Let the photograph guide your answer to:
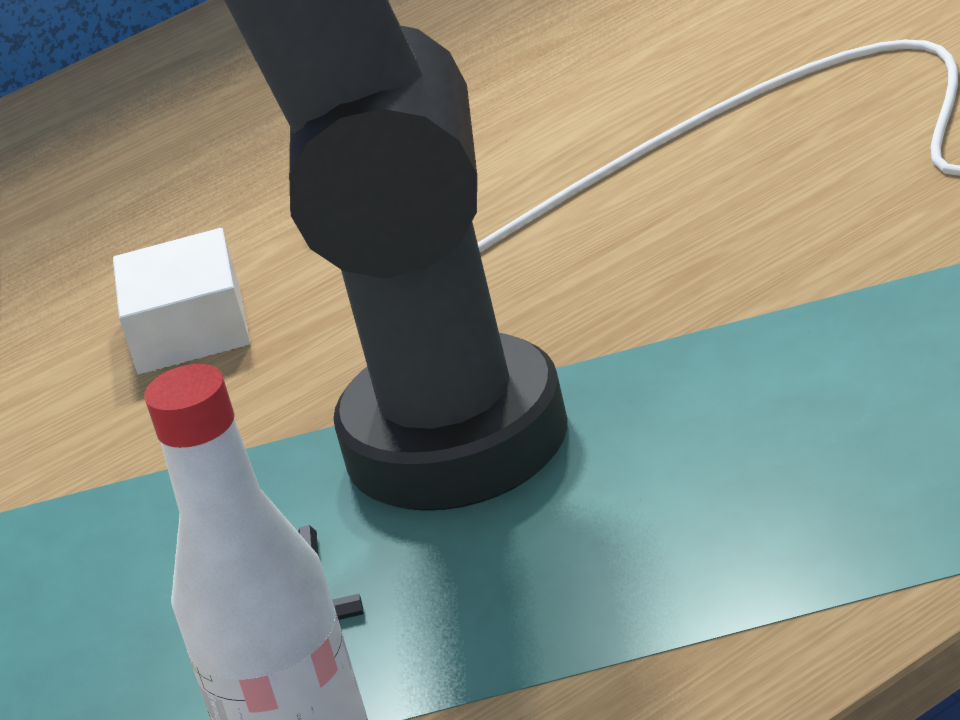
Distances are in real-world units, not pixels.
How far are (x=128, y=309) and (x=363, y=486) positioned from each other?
0.213 metres

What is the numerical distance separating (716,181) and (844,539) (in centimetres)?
35.5

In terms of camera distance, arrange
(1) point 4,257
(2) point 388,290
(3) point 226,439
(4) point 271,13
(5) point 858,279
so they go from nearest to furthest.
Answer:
1. (3) point 226,439
2. (4) point 271,13
3. (2) point 388,290
4. (5) point 858,279
5. (1) point 4,257

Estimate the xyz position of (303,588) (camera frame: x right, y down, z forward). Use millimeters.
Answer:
(-67, 87, 999)

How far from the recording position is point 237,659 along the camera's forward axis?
3.277ft

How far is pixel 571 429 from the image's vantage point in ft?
4.291

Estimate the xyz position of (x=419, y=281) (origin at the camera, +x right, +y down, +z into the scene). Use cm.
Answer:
(-2.8, -3.7, 122.7)

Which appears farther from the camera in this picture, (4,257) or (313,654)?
(4,257)

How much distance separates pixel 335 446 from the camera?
133.9 centimetres

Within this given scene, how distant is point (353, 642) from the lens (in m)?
1.199

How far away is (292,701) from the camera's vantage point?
1.012 metres

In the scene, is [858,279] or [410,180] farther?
[858,279]

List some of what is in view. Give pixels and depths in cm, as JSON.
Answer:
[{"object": "box", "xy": [180, 301], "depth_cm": 142.2}]

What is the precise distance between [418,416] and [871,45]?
1.518ft

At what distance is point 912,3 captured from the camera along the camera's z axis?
162.7 centimetres

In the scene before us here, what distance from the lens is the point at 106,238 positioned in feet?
5.202

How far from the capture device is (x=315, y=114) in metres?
1.182

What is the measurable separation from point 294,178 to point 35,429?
0.308 meters
